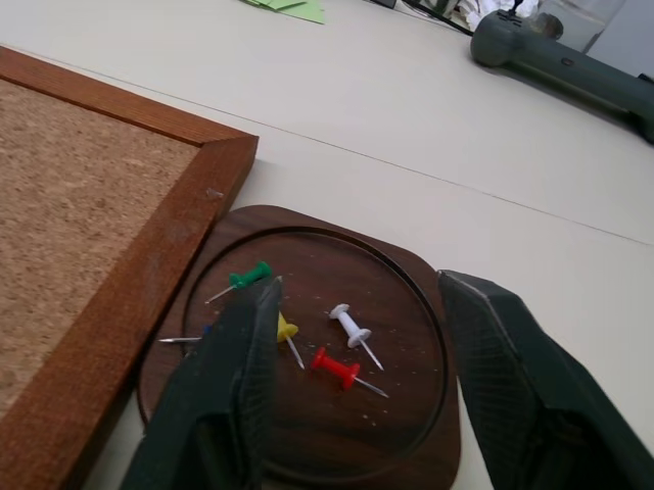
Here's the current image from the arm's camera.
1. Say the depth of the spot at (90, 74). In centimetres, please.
About 19.1 cm.
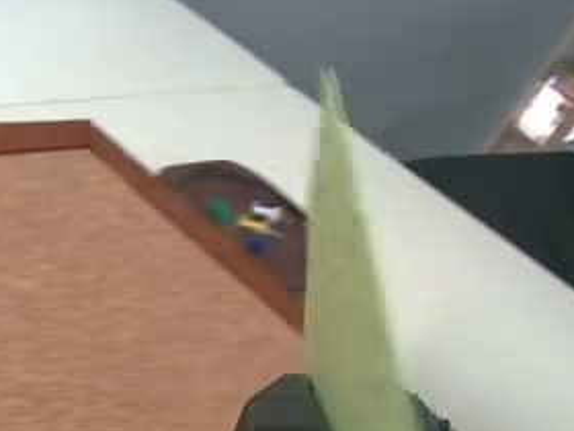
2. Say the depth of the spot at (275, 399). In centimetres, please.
About 7.6 cm.
